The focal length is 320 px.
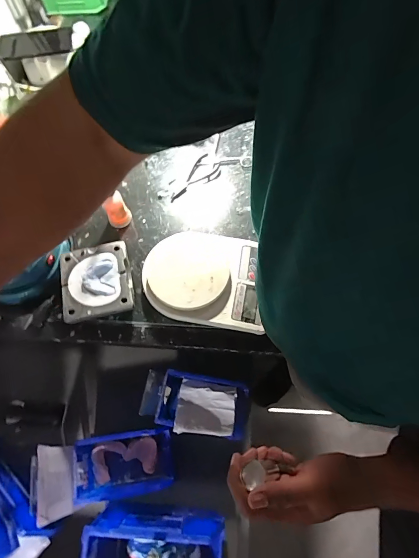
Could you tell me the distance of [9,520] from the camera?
0.498 meters

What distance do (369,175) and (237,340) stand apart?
1.119 ft

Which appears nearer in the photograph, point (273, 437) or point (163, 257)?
point (163, 257)

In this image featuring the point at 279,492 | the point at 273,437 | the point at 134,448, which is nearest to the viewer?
the point at 279,492

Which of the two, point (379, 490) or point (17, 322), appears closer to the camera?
point (379, 490)

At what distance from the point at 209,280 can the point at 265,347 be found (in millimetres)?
147

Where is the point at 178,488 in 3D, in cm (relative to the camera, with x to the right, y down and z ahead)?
(-6.0, 40.2, 61.1)

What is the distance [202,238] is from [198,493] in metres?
0.489

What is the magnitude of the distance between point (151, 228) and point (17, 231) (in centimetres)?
36.9

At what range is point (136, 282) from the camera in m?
0.592

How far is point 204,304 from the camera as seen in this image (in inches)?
20.96

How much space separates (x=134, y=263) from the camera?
1.985 feet

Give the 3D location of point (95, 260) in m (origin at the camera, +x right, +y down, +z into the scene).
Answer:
(-0.199, -0.031, 0.559)

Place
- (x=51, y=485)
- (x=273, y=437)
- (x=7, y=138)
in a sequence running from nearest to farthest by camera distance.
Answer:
(x=7, y=138)
(x=51, y=485)
(x=273, y=437)

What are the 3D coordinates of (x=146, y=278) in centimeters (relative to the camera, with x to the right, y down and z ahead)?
(-11.3, 0.0, 56.8)

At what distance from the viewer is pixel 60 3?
86.7cm

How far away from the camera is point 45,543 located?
0.546 m

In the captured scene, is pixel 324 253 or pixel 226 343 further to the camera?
pixel 226 343

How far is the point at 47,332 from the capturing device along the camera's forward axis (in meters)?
0.562

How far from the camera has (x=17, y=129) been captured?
0.234m

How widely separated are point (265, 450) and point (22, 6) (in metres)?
1.111

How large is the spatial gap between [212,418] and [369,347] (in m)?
0.373

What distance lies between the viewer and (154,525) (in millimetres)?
529
